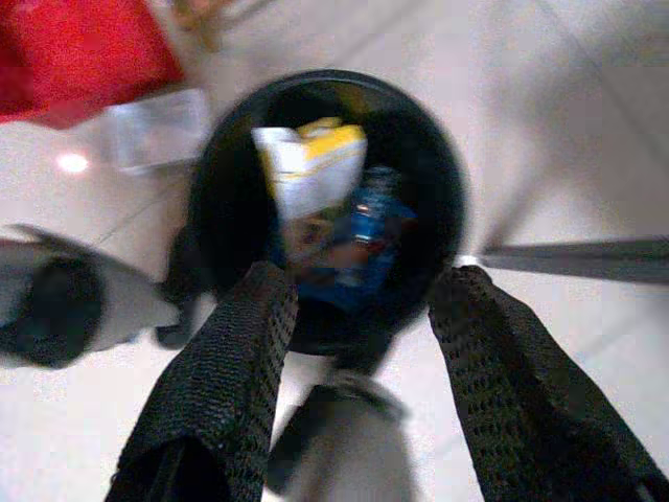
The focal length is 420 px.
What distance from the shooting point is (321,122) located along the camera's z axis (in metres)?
0.452

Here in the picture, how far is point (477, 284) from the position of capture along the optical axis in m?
0.088

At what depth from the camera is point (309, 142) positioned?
1.458ft

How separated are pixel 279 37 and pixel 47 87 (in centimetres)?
37.0

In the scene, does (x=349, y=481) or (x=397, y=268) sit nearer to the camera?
(x=349, y=481)

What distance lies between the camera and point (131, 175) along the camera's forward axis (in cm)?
65.9

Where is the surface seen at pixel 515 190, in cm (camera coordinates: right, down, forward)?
(26.8, -8.4, 62.3)

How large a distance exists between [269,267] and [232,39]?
659 mm

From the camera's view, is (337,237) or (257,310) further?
(337,237)

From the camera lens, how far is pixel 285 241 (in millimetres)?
503

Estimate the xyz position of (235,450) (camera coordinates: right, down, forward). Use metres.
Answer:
(-0.013, 0.028, 0.057)

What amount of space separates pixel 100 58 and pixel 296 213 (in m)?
0.439

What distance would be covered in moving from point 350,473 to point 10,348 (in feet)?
0.782

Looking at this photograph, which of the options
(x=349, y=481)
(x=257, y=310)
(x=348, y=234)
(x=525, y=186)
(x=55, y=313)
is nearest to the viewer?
(x=257, y=310)

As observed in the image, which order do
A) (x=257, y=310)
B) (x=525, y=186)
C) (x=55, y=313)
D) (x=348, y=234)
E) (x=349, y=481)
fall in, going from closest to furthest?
(x=257, y=310) → (x=349, y=481) → (x=55, y=313) → (x=348, y=234) → (x=525, y=186)

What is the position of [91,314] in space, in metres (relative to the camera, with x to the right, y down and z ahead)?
(-0.192, 0.053, 0.332)

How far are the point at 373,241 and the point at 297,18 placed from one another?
1.257 ft

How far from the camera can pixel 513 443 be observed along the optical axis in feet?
0.210

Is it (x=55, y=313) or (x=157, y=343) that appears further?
(x=157, y=343)

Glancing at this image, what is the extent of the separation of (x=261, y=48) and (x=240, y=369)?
26.69 inches

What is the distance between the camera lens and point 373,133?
0.475 meters

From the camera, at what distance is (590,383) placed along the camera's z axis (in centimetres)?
6.3

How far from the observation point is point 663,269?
0.240 meters
